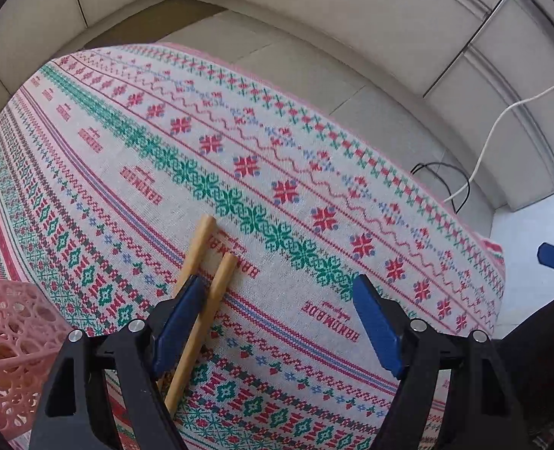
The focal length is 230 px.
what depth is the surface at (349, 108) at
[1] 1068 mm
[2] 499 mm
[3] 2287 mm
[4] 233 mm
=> 2
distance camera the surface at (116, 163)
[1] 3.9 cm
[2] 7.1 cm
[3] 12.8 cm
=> 3
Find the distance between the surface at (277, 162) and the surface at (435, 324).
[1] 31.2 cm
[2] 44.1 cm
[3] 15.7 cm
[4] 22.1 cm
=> 3
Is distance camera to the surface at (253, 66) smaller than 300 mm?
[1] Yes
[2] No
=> 2
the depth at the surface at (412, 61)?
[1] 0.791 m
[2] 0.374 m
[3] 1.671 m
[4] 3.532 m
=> 2
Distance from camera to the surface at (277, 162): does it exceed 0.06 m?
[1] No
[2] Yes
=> 2
